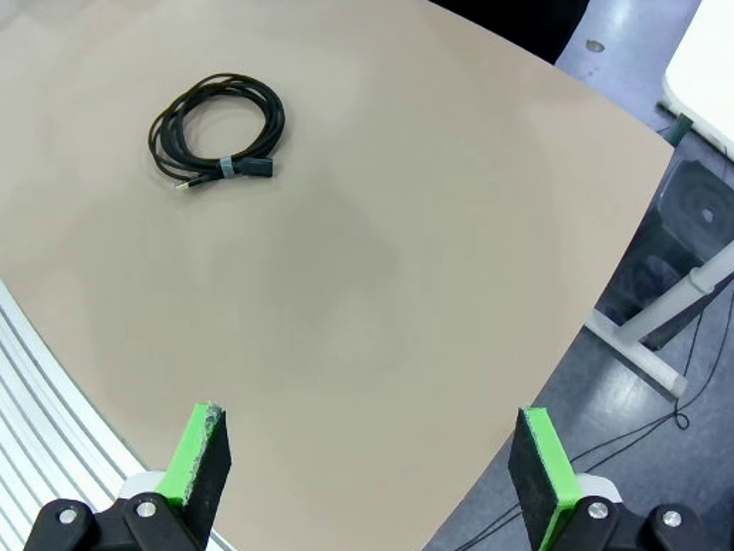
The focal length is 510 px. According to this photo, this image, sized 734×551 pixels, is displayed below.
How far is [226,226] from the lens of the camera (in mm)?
478

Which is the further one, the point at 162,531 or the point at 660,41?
the point at 660,41

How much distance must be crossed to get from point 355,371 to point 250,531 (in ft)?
0.526

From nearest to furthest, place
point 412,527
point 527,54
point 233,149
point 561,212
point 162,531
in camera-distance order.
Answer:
point 162,531 → point 412,527 → point 561,212 → point 233,149 → point 527,54

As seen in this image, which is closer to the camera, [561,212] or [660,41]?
[561,212]

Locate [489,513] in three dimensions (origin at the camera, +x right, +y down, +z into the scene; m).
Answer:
(0.284, 0.549, 1.084)

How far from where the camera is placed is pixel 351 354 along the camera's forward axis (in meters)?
0.429

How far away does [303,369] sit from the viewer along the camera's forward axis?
425mm

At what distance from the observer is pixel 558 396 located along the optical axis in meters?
1.197

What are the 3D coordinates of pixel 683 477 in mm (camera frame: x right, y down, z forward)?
(828, 527, 1095)

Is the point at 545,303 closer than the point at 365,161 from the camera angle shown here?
Yes

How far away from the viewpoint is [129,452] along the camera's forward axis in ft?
1.758

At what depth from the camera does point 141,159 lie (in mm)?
513

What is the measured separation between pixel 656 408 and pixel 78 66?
4.704ft

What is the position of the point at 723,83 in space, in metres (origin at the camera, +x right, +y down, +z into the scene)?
(0.504, -0.268, 0.567)

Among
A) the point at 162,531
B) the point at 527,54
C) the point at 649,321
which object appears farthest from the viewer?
the point at 649,321

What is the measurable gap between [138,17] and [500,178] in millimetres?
537

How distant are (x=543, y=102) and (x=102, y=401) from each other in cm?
54.3

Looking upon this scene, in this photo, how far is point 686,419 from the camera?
3.782 ft

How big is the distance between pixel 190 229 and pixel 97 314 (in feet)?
0.408

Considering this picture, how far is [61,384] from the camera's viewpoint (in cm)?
56.6

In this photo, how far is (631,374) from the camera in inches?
47.60

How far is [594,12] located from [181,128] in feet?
6.297
